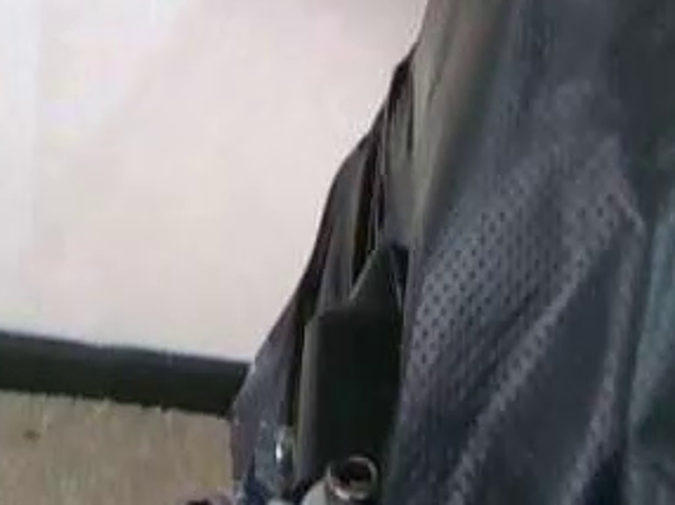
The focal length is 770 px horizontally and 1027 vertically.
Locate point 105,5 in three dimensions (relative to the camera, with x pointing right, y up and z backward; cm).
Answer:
(-13.7, 10.9, -45.6)

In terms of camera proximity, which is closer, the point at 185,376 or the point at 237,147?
the point at 237,147

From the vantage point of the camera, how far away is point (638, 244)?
2.79 inches

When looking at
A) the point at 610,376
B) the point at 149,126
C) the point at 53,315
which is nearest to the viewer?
the point at 610,376

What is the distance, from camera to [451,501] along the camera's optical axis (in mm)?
77

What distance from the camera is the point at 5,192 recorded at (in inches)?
20.61

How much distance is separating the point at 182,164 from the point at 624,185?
0.475m

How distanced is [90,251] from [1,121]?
100 mm

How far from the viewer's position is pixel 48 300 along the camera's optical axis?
0.584 metres

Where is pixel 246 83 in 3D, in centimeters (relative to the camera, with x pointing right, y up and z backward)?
(-5.8, 8.1, -49.7)

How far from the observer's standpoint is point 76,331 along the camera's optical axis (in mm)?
606

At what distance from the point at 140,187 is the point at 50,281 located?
10.1cm

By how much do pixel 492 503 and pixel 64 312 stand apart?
0.566 metres

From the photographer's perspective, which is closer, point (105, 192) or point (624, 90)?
point (624, 90)

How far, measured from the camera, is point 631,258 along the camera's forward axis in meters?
0.071

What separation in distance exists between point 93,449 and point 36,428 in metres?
0.047

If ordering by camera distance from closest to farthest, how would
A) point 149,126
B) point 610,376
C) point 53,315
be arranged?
point 610,376 < point 149,126 < point 53,315

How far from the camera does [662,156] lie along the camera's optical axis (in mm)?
73

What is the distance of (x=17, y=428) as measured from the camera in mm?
608

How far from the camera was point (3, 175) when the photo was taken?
1.690 ft

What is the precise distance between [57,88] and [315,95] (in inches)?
6.42

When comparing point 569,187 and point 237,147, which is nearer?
point 569,187

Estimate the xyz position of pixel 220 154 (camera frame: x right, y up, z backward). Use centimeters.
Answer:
(-7.9, 5.0, -52.8)
